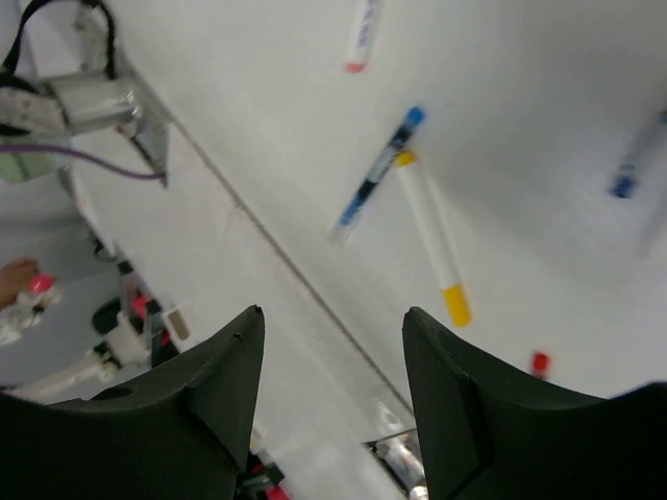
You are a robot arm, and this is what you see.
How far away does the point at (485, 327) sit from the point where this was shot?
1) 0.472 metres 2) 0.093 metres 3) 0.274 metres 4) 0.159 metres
3)
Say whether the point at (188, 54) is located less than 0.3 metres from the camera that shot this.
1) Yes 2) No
2)
